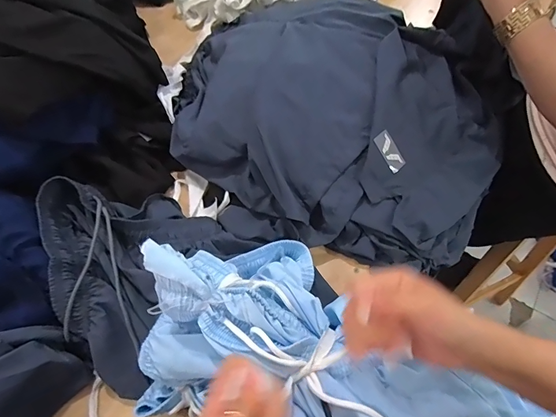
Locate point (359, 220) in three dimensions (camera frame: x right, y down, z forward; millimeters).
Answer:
(113, 16, 490)

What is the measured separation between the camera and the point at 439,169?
1.643 feet

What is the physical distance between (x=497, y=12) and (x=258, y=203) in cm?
39.3

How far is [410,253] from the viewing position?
1.608 ft

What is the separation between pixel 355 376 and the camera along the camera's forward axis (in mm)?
316

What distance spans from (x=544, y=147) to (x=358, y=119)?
30.8 centimetres

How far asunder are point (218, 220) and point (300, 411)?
0.977 feet

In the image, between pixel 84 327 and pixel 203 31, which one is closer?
pixel 84 327

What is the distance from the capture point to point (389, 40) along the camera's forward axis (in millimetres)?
552

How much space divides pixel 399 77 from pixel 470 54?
0.570 feet

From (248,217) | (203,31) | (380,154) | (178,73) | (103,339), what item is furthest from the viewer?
(203,31)

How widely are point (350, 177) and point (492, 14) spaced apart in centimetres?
26.7

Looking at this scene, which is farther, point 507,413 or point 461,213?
point 461,213

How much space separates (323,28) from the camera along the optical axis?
0.563 metres

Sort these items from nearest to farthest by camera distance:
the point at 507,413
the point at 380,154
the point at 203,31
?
the point at 507,413
the point at 380,154
the point at 203,31

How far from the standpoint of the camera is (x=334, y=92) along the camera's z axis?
50.3 cm

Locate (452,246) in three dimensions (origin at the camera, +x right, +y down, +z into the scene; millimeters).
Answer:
(260, 57, 516)

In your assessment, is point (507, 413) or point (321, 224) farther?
point (321, 224)

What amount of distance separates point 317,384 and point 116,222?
33.6cm

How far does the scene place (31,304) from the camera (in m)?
0.457

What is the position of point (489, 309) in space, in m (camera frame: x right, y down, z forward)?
(0.748, 0.356, 1.210)

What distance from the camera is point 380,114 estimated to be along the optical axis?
0.502 meters

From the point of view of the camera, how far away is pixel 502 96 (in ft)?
1.947
